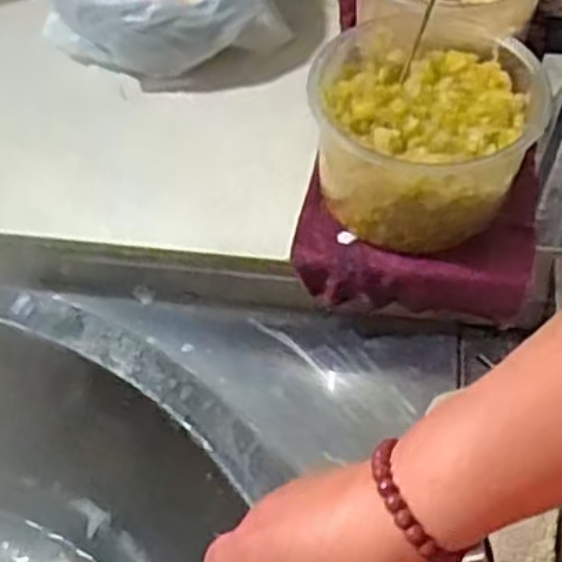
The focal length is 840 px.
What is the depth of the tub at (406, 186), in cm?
58.4
